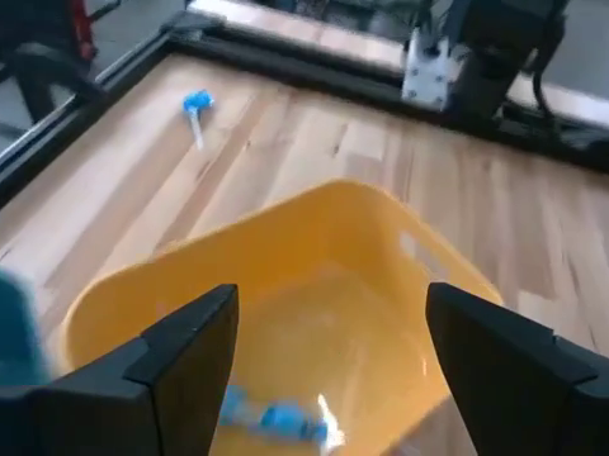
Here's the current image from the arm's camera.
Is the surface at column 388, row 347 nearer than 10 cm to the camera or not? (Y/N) N
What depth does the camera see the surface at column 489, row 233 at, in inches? 14.8 in
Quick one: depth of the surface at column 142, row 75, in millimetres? 459 mm
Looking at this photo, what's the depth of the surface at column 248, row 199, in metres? 0.362 m
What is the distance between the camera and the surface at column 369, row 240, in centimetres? 29.1 cm
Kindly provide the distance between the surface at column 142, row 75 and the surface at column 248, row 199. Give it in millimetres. 220 mm
